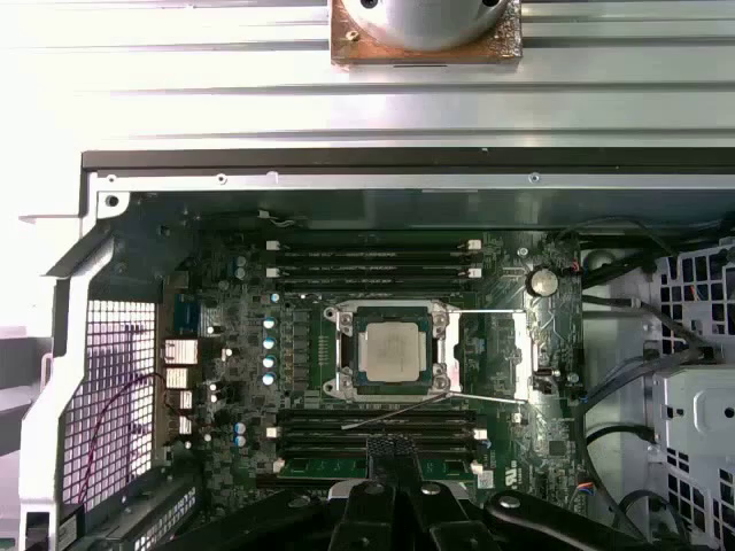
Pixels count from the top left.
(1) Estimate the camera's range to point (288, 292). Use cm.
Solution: That's 34.4 centimeters.
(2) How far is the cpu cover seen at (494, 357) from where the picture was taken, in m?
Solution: The camera is 0.337 meters from the cpu cover seen at (494, 357).
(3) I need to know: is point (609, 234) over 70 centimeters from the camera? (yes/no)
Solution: no
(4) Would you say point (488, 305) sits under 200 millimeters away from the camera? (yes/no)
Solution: no
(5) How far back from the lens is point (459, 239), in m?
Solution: It's 0.336 meters away.
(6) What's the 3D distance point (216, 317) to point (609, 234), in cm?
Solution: The distance is about 30.1 centimeters.
